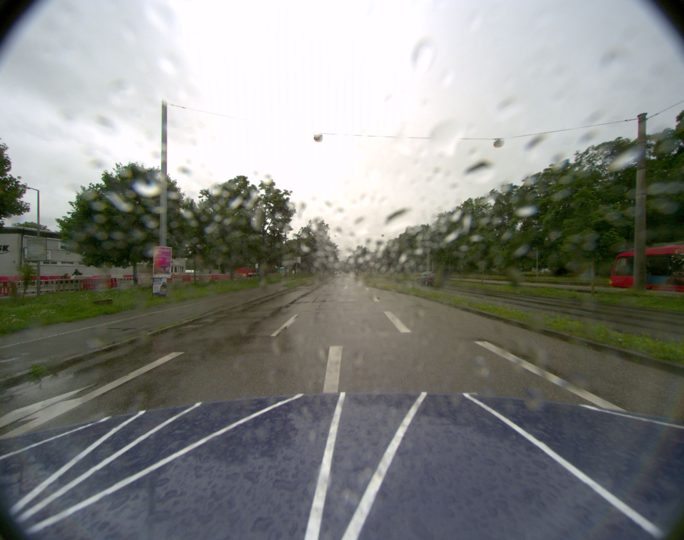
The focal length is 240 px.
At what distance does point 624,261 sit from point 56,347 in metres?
31.8

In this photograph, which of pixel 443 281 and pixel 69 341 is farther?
pixel 443 281

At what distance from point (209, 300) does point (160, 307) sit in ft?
8.54

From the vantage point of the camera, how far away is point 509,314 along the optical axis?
775 centimetres

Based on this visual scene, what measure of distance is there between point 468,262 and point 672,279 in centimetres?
4313

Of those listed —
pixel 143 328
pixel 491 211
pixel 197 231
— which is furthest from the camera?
pixel 491 211

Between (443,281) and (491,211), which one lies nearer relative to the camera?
(443,281)

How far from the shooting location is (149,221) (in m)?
18.4

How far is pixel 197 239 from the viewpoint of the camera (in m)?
26.8

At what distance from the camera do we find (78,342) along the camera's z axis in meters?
5.81

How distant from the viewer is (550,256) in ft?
109

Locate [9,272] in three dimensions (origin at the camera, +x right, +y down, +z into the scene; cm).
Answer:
(-3584, -4, 2576)

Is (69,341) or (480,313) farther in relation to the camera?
(480,313)

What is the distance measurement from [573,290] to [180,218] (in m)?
31.3

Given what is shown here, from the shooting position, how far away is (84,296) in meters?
15.4

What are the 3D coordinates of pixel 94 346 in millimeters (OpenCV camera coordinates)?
(-5760, 1701, 5564)

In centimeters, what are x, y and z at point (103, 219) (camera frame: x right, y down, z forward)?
(-1632, -360, 1631)

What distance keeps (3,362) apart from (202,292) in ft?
39.9

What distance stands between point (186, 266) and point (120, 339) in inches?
2207

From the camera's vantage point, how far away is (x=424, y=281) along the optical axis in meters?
26.1

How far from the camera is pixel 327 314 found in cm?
914

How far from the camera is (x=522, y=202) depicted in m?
38.7

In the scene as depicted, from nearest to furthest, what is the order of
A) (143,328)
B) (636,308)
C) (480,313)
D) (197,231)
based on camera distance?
(143,328)
(480,313)
(636,308)
(197,231)
